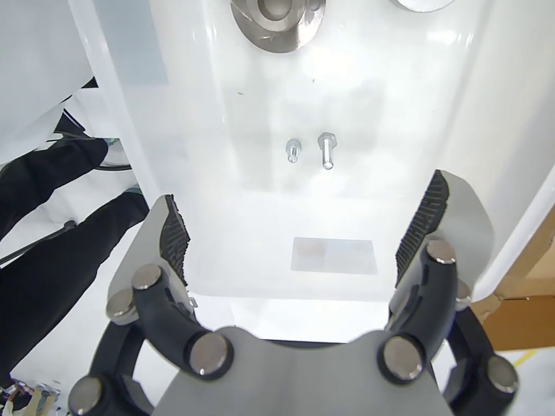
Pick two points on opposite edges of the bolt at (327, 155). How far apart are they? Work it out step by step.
Physical span ≈ 2.9 cm
Edge pixels: (327, 132), (327, 169)
Span in pixels = 169 − 132 = 37 px
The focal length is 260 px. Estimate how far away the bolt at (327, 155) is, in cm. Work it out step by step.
Distance = focal length × physical span / span in pixels = 260 × 2.9 / 37 = 20.4 cm
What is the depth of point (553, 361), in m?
2.262
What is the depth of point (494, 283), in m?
0.148
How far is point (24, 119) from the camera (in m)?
0.186
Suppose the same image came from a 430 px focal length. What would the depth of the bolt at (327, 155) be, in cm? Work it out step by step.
Distance = focal length × physical span / span in pixels = 430 × 2.9 / 37 = 33.7 cm
